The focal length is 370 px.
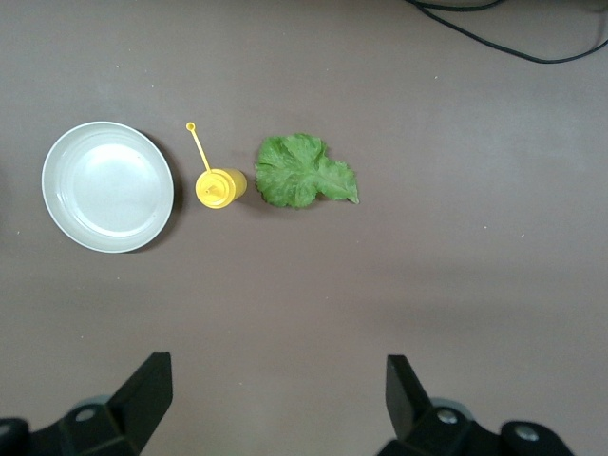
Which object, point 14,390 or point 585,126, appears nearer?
point 585,126

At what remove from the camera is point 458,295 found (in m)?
0.61

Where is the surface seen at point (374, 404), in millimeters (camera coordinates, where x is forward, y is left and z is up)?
(641, -120, -306)

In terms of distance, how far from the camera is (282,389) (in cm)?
63.5

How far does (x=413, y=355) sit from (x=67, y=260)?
1.959ft

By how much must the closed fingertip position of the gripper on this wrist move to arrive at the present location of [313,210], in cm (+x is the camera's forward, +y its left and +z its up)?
(42.5, -2.1, 9.0)

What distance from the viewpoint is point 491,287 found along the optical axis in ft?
2.00

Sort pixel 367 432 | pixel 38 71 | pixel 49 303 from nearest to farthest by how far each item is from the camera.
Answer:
pixel 38 71, pixel 49 303, pixel 367 432

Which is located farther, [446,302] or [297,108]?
[446,302]

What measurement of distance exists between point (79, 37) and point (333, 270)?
52.4cm

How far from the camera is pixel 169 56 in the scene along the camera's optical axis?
54.8cm

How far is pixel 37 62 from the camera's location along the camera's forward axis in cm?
54.7

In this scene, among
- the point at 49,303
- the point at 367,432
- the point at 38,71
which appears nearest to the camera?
the point at 38,71

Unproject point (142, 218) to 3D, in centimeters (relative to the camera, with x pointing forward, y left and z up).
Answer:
(57.8, 26.0, 1.8)

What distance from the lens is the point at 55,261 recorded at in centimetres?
59.5

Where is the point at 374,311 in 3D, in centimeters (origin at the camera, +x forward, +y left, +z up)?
(61.4, -11.4, -13.6)

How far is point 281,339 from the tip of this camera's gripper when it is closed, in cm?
47.4

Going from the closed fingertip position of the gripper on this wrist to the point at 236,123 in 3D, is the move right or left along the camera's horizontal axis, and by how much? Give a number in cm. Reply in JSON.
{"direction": "left", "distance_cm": 9.8}

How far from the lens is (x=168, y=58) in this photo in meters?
0.55

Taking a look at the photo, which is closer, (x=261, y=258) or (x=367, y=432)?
(x=261, y=258)

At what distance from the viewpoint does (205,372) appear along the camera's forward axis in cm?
62.8

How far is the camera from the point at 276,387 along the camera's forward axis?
0.63m

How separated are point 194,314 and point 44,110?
39.3cm

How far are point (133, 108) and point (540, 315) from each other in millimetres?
743

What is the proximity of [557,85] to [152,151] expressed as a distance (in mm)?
629

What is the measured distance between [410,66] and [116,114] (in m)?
0.46

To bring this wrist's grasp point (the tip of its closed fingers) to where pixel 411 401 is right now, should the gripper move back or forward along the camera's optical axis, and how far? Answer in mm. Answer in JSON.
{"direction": "back", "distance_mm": 50}
